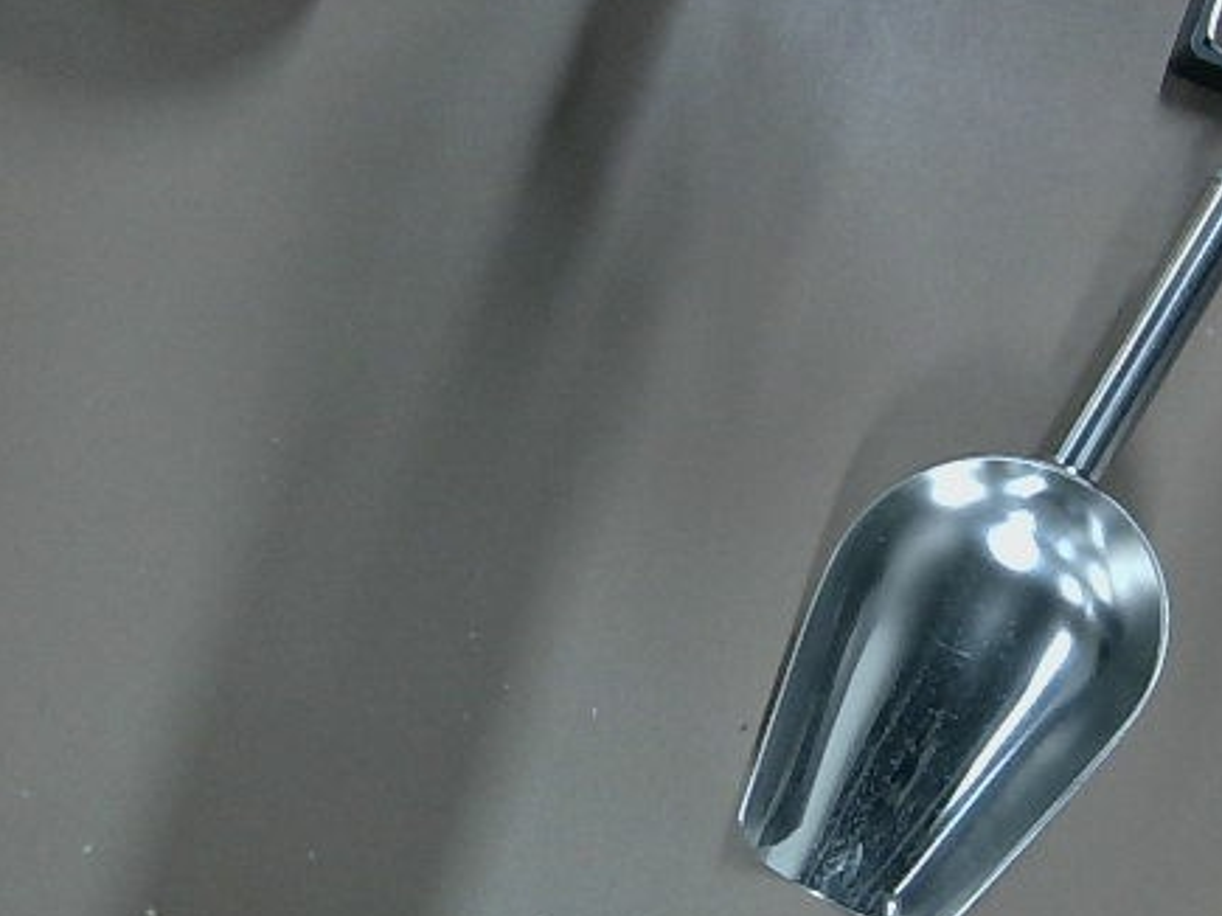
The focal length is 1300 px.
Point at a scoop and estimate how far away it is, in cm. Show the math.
Position in the image: (967, 684)
Edge pixels: (938, 465), (1166, 647)
Size in the image = √((1166 - 938)² + (647 - 465)²) = 292 px
Real size ≈ 8.1 cm
Depth = focal length × real size / size in the image = 1300 × 8.1 / 292 = 36.1 cm
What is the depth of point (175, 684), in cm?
38.5
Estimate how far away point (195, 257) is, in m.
0.389
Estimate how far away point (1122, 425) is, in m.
0.359
